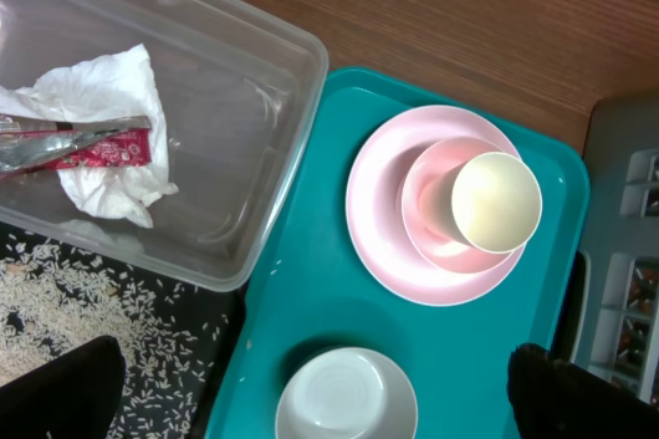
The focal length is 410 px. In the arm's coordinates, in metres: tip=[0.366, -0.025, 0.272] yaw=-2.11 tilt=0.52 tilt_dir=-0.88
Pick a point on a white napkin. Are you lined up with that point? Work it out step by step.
White napkin: pixel (102, 90)
Where the gripper would land: (261, 262)
Offset right in the image ≈ -0.128 m
Offset up in the image ≈ 0.139 m
Image right, in the arm's axes = (cos(yaw), sin(yaw)) = (cos(-2.11), sin(-2.11)) = (-0.513, -0.858)
Image up, in the arm's axes = (-sin(yaw), cos(yaw)) = (0.858, -0.513)
Move = offset right · image right + offset up · image up = -0.128 · (-0.513, -0.858) + 0.139 · (0.858, -0.513) = (0.185, 0.039) m
New position = tip + move = (0.366, -0.025) + (0.185, 0.039) = (0.551, 0.014) m
Distance to move = √(0.185² + 0.039²) = 0.189 m
Lined up (within 0.02 m)? 0.189 ≥ 0.02, so no
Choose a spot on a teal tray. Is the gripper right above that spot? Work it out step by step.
Teal tray: pixel (321, 306)
Where the gripper would land: (261, 262)
Offset right in the image ≈ 0.056 m
Offset up in the image ≈ -0.041 m
Image right, in the arm's axes = (cos(yaw), sin(yaw)) = (cos(-2.11), sin(-2.11)) = (-0.513, -0.858)
Image up, in the arm's axes = (-sin(yaw), cos(yaw)) = (0.858, -0.513)
Move = offset right · image right + offset up · image up = 0.056 · (-0.513, -0.858) + (-0.041) · (0.858, -0.513) = (-0.064, -0.027) m
New position = tip + move = (0.366, -0.025) + (-0.064, -0.027) = (0.302, -0.052) m
Distance to move = √((-0.064)² + (-0.027)²) = 0.069 m
Lined up (within 0.02 m)? 0.069 ≥ 0.02, so no
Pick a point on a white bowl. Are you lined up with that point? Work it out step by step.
White bowl: pixel (348, 397)
Where the gripper would land: (261, 262)
Offset right in the image ≈ 0.082 m
Offset up in the image ≈ -0.126 m
Image right, in the arm's axes = (cos(yaw), sin(yaw)) = (cos(-2.11), sin(-2.11)) = (-0.513, -0.858)
Image up, in the arm's axes = (-sin(yaw), cos(yaw)) = (0.858, -0.513)
Move = offset right · image right + offset up · image up = 0.082 · (-0.513, -0.858) + (-0.126) · (0.858, -0.513) = (-0.150, -0.006) m
New position = tip + move = (0.366, -0.025) + (-0.150, -0.006) = (0.216, -0.031) m
Distance to move = √((-0.150)² + (-0.006)²) = 0.150 m
Lined up (within 0.02 m)? 0.150 ≥ 0.02, so no
